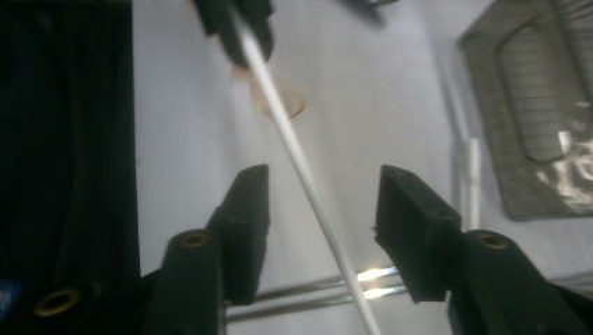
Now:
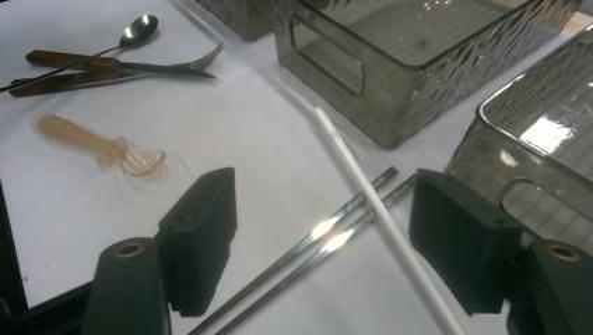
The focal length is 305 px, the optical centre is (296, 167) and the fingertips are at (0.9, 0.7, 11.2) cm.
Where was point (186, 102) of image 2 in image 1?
[341, 39]
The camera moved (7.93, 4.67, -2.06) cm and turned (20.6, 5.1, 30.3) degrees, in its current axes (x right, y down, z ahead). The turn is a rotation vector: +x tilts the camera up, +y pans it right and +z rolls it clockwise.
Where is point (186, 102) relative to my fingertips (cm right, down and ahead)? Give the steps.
Match in image 1: (341, 39)
Lens distortion: small
Without the rotation = (341, 39) rotated by (-20.6, -5.1, -30.3) degrees = (274, 153)
Parallax in x = 274 - 186 = 88 px
Pixels from centre = 274 - 296 = -22 px
Depth = (focal length * move right - pixels from centre * move ahead) / parallax = (305 * 7.93 - (-22) * (-2.06)) / 88 = (2418.65 - 45.32) / 88 = 2373.33 / 88 = 27.0 cm
Right of the camera = (x - centre x) * depth / focal length = (186 - 296) * 27.0 / 305 = -9.7 cm
Down from the camera = (y - centre y) * depth / focal length = (102 - 167) * 27.0 / 305 = -5.8 cm
From the fingertips = (right, down, depth) - fingertips = (-9.7, -5.8, 27.0) - (0.9, 0.7, 11.2) = (-10.6, -6.5, 15.8) cm
Between the fingers? no
